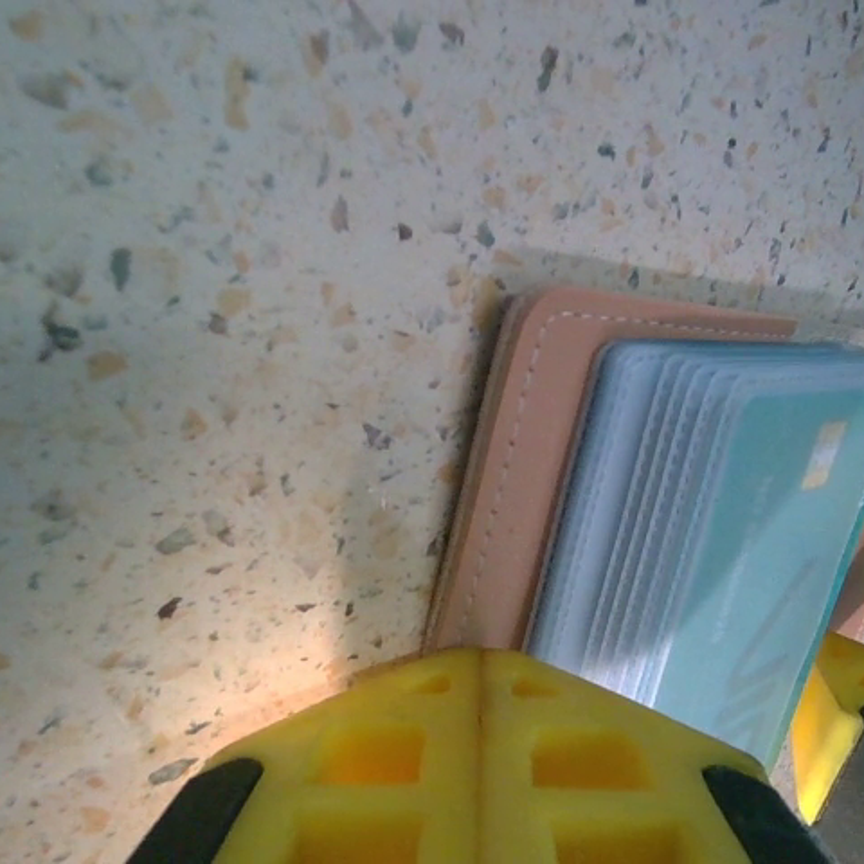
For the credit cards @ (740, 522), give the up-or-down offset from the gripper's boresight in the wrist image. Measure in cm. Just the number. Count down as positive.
-1.8
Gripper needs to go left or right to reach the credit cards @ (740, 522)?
right
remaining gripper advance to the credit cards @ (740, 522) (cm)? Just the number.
1.3
